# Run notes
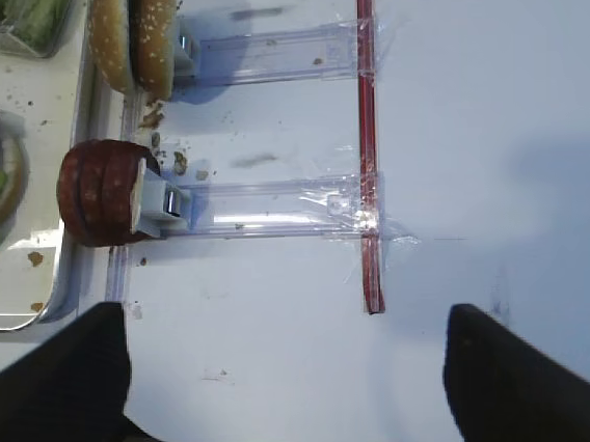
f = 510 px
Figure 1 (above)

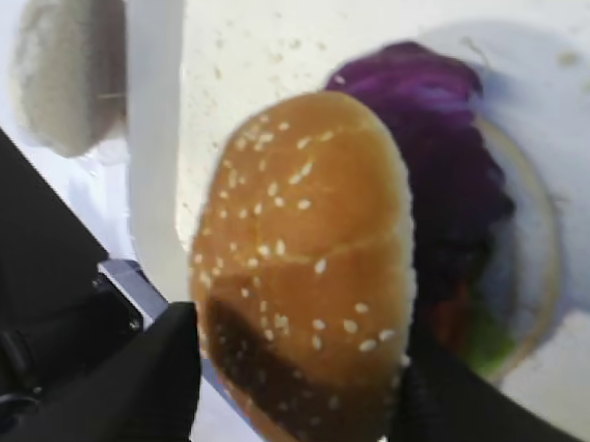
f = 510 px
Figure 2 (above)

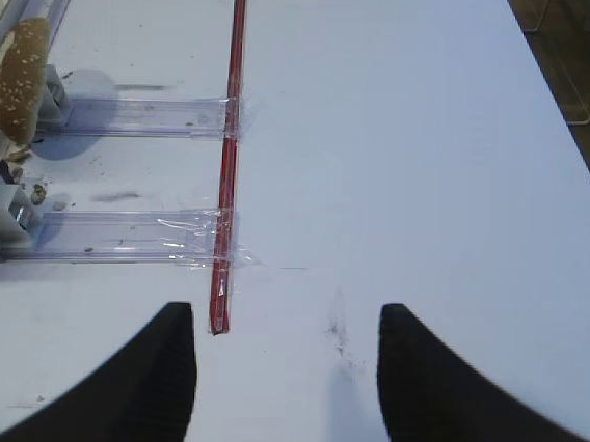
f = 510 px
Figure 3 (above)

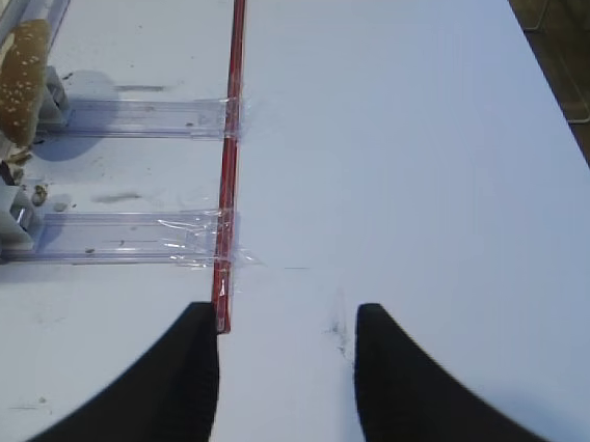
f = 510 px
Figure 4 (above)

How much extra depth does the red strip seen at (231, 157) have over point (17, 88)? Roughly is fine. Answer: 67 millimeters.
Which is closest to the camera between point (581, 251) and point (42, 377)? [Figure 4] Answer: Point (42, 377).
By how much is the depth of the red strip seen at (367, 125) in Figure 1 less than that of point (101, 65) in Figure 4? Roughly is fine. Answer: 96 millimeters.
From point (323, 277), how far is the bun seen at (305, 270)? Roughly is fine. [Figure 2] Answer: 4 millimeters.
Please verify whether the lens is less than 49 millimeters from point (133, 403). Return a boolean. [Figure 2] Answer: False
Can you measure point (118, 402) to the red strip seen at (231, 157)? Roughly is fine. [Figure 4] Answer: 307 millimeters.
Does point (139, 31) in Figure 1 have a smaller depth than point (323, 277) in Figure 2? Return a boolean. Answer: False
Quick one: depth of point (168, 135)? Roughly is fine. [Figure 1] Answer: 352 millimeters.
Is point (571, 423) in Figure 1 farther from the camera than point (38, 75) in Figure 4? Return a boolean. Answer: False
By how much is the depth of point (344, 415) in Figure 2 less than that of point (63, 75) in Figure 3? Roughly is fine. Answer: 320 millimeters.
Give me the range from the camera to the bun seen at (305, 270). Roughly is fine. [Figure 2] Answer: 90 millimeters.
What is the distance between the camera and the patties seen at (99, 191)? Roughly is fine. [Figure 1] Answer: 287 millimeters.
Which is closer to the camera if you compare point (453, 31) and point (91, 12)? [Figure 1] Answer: Point (91, 12).
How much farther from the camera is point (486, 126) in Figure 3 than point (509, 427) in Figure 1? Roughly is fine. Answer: 314 millimeters.
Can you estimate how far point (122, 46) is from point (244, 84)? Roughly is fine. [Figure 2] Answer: 87 millimeters.
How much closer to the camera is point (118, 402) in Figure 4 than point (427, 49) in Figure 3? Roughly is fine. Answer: 379 millimeters.
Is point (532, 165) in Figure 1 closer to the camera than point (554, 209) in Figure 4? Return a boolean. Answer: True
